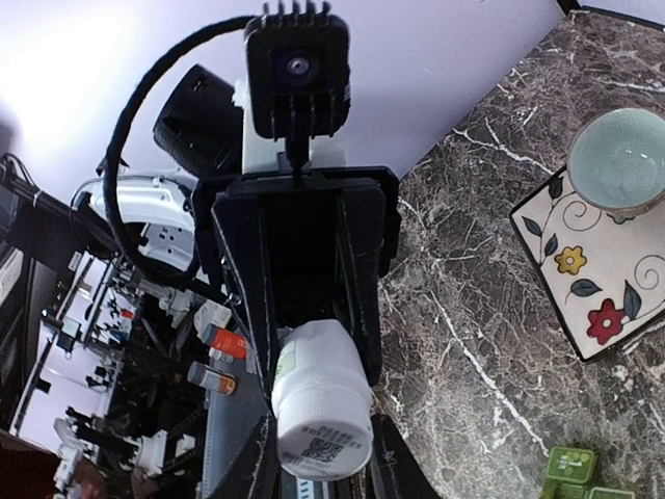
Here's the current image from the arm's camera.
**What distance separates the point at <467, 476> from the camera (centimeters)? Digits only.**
29.0

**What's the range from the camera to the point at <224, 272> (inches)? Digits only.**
6.5

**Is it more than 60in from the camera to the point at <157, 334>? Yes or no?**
yes

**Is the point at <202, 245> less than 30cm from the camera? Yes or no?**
yes

